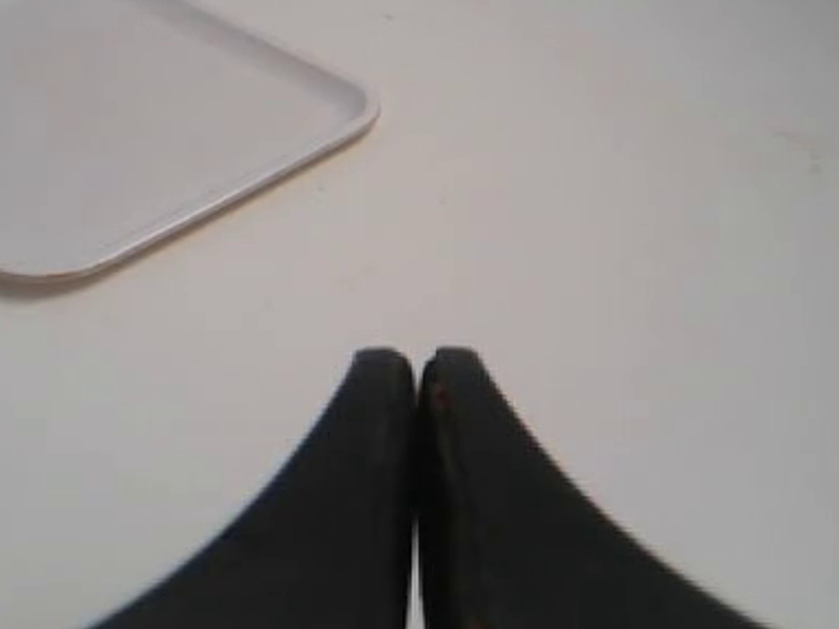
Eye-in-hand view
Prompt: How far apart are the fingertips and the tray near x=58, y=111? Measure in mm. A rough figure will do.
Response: Estimated at 434 millimetres.

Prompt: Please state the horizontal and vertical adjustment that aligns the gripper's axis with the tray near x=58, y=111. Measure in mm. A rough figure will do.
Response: You'd move 158 millimetres left and 77 millimetres down.

